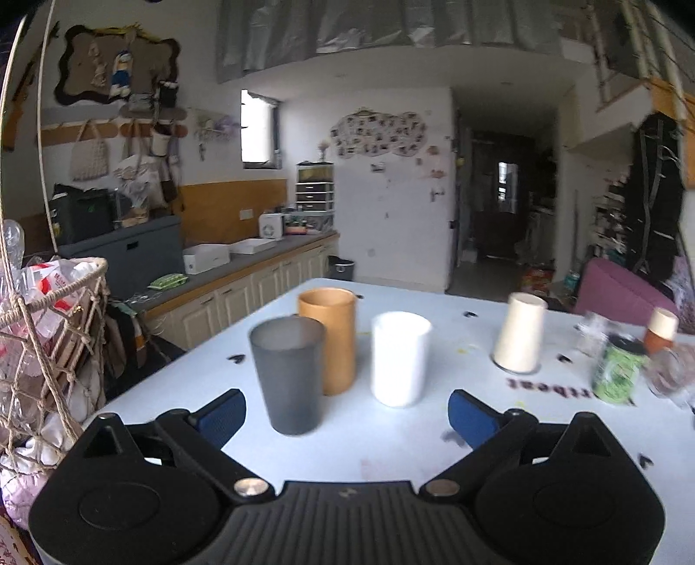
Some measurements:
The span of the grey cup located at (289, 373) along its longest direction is 0.126 meters.
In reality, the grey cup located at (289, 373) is 0.063 meters wide.
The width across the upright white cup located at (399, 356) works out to 0.063 meters.
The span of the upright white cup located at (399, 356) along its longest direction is 0.111 meters.
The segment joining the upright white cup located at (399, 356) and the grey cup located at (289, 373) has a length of 0.118 meters.
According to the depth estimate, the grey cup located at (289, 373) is 0.290 meters from the camera.
